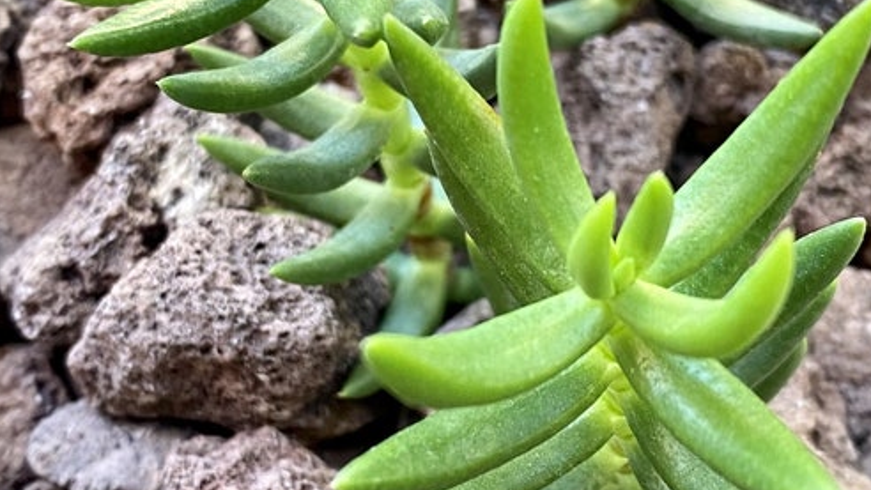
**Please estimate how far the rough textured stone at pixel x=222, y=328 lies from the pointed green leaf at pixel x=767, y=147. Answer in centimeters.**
5.1 cm

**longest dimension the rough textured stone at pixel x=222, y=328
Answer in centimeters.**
2.6 cm

